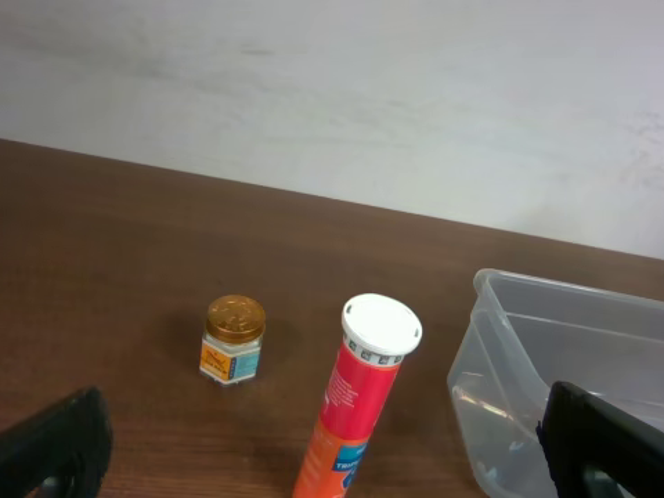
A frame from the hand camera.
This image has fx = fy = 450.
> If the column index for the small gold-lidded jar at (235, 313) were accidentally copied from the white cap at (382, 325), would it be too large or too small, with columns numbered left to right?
too large
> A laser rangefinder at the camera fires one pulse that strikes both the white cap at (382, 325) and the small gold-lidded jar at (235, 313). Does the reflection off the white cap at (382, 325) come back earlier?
yes
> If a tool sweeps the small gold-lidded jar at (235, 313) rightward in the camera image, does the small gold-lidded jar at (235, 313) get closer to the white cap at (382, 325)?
yes
